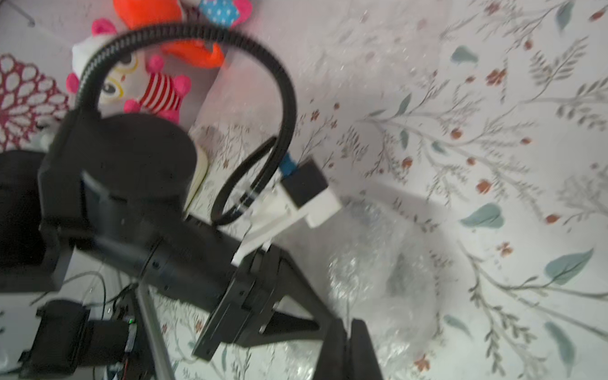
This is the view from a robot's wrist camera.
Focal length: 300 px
Q: How far into the scene is pixel (598, 377), counting from the camera? I need it in centimetres. Digits only.
A: 16.1
Q: Could you work out the distance between pixel (598, 377) and pixel (388, 199)? I need it in centimetres. Digits only.
A: 18.8
Q: Pixel (516, 244) or pixel (469, 116), farther from camera?
A: pixel (469, 116)
Q: Which is nearer to the camera, would you say: pixel (388, 199) or pixel (518, 154)?
A: pixel (518, 154)
Q: What's nearer the camera in this picture, pixel (107, 330) or pixel (515, 139)?
A: pixel (515, 139)
